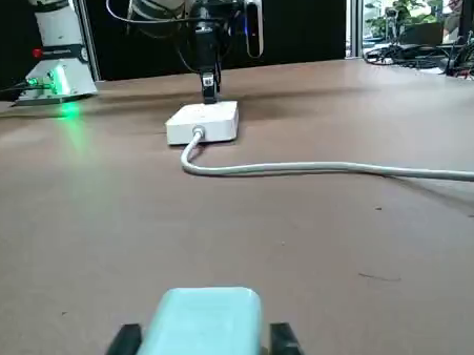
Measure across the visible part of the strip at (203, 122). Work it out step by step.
True span ≈ 8.8 cm
Endpoints: (166, 126), (237, 120)
Span in the image = √((237 - 166)² + (126 - 120)²) = 71 px
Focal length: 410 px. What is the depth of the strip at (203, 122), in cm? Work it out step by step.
Depth = focal length × true span / span in the image = 410 × 8.8 / 71 = 50.8 cm
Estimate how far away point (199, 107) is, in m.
0.61
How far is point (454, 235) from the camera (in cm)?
23.7
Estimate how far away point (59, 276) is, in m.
0.23
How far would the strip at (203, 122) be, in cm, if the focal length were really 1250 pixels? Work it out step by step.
Depth = focal length × true span / span in the image = 1250 × 8.8 / 71 = 154.9 cm
